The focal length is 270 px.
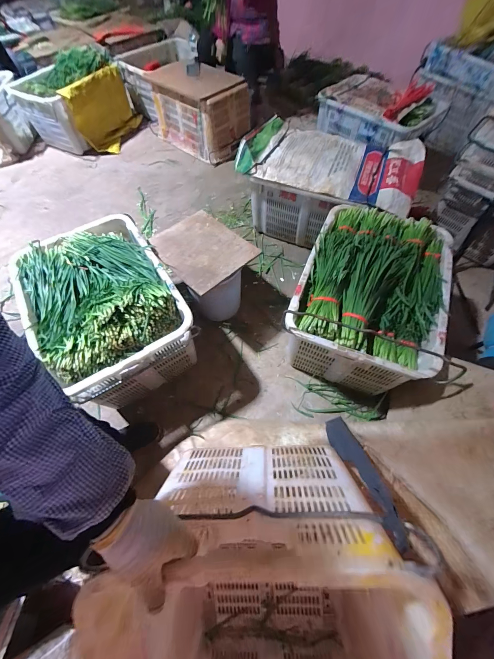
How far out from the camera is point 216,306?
1224 millimetres

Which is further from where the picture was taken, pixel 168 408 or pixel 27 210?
pixel 27 210

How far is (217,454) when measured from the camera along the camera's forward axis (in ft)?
2.198

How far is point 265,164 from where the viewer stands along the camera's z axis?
124.6 centimetres

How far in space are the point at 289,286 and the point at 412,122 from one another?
1060 mm

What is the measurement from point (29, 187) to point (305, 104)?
6.874ft

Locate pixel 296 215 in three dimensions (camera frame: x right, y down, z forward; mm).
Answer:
(247, -567, 1326)

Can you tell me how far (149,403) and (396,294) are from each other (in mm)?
1059

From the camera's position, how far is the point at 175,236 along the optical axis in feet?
3.855

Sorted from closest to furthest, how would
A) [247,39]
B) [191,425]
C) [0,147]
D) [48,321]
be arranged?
[48,321] < [191,425] < [247,39] < [0,147]

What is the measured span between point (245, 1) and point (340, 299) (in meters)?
1.763

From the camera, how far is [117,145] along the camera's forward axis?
2039 mm

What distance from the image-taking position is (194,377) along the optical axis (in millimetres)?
1168

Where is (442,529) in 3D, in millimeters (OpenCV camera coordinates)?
(442, 453, 603)

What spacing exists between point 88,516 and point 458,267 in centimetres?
177.8

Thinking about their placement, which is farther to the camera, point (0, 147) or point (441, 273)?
point (0, 147)

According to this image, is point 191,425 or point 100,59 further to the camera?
point 100,59

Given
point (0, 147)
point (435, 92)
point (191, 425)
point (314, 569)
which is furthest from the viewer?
point (0, 147)

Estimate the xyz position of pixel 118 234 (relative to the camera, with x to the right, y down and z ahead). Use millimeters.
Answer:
(-564, -418, 1172)

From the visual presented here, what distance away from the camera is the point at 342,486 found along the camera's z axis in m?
0.517

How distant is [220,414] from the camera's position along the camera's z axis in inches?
44.61

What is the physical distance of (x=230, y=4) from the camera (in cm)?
150.1

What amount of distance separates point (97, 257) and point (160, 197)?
915 mm
